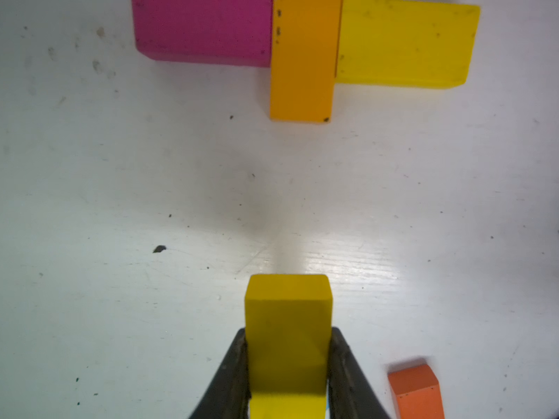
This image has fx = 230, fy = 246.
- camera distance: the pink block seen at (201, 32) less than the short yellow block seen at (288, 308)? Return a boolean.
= False
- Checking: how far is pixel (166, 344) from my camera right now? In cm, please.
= 16.6
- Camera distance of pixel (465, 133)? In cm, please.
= 12.1
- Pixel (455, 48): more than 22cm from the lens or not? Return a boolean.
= False
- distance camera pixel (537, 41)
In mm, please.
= 109
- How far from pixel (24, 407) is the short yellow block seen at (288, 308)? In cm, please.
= 24.7
